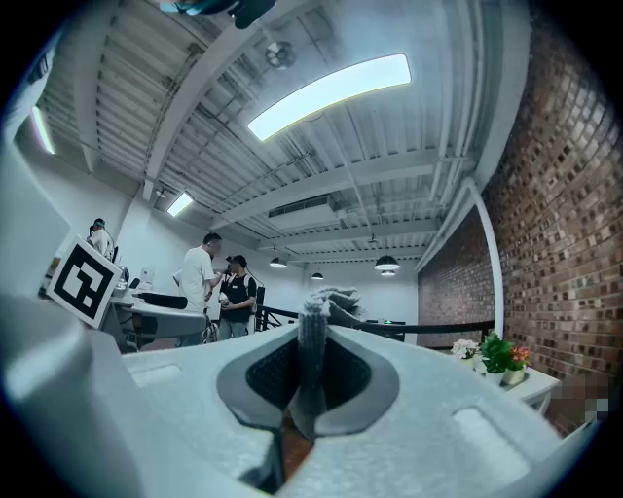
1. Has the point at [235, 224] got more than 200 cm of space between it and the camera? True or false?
True.
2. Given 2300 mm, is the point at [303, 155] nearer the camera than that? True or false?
True.
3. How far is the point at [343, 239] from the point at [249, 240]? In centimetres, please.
I get 312.7 cm.
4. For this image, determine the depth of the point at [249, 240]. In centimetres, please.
Around 478.3 cm.
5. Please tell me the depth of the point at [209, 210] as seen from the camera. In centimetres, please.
Around 326.5 cm.
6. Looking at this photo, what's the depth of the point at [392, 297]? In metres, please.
Depth: 5.236 m.
